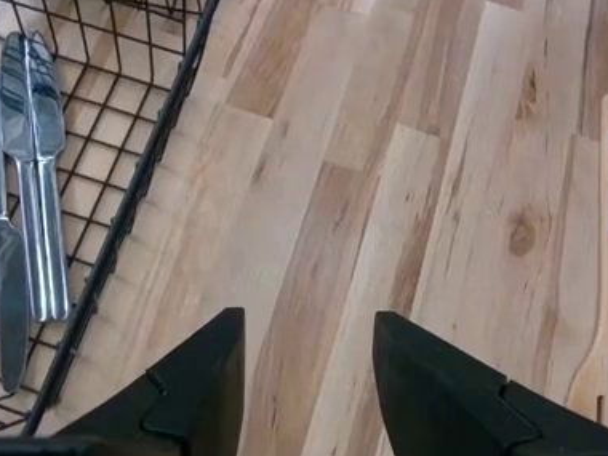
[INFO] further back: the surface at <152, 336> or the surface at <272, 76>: The surface at <272, 76>
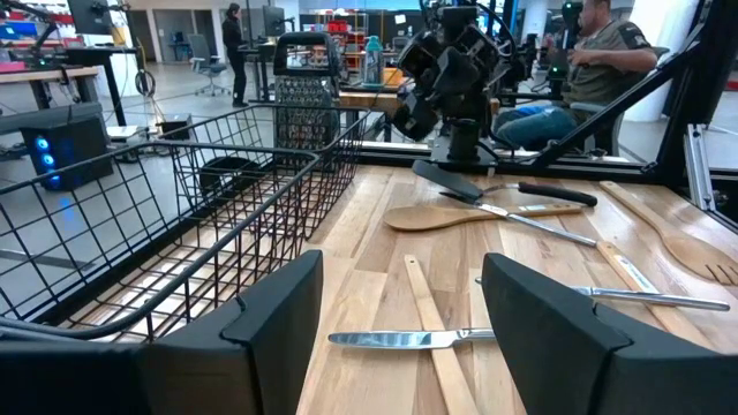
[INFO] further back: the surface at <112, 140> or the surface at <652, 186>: The surface at <112, 140>
